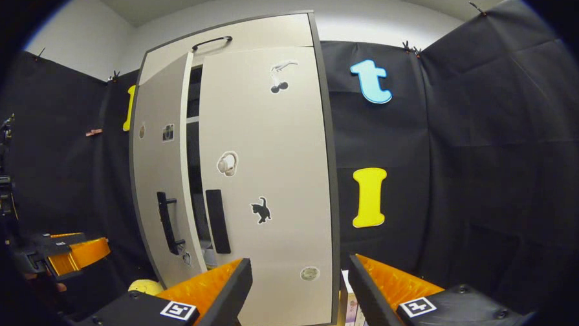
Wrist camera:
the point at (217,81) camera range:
419 mm
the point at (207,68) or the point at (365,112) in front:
the point at (207,68)
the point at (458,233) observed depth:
694 mm
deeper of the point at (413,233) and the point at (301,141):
the point at (413,233)
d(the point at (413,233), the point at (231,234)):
1004 mm
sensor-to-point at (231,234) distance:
399 mm
